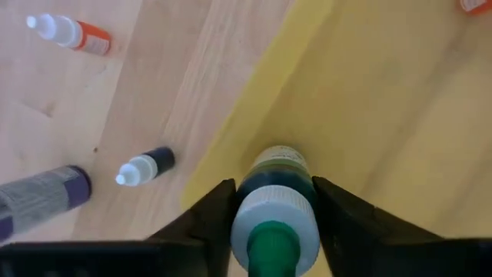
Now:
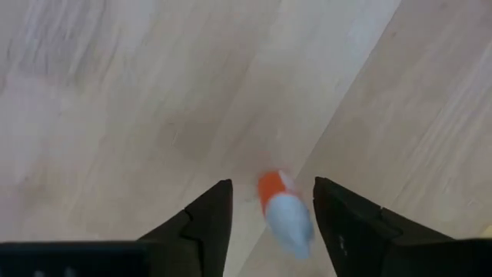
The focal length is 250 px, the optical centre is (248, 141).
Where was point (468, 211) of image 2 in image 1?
[258, 74]
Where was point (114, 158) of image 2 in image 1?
[19, 49]
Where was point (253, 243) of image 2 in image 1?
[102, 108]
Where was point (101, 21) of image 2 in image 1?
out of view
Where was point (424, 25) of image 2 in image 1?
out of view
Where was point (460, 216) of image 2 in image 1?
[252, 79]
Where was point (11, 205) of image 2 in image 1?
out of view
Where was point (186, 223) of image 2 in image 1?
on the gripper
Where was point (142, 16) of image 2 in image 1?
out of view
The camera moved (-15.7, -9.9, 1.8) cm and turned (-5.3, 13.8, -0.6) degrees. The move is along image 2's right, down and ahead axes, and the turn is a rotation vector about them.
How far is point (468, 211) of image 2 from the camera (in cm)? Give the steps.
In image 1: (258, 74)
Lens distortion: small
With the camera's turn undone = (258, 74) rotated by (5.3, -13.8, 0.6) degrees = (197, 47)
Disparity in x = 197 − 468 = -271 px
Pixels from centre = 197 − 248 = -51 px
Depth = (focal length × move right − pixels from centre × move ahead) ÷ disparity = (250 × (-15.7) − (-51) × 1.8) ÷ (-271) = (-3925 − (-91.8)) ÷ (-271) = -3833.2 ÷ (-271) = 14.1 cm
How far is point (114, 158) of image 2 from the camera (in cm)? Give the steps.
In image 1: (19, 49)
Lens distortion: small
With the camera's turn undone = (19, 49) rotated by (5.3, -13.8, 0.6) degrees = (-143, -19)
Disparity in x = -143 − 114 = -257 px
Pixels from centre = -143 − 248 = -391 px
Depth = (focal length × move right − pixels from centre × move ahead) ÷ disparity = (250 × (-15.7) − (-391) × 1.8) ÷ (-257) = (-3925 − (-703.8)) ÷ (-257) = -3221.2 ÷ (-257) = 12.5 cm
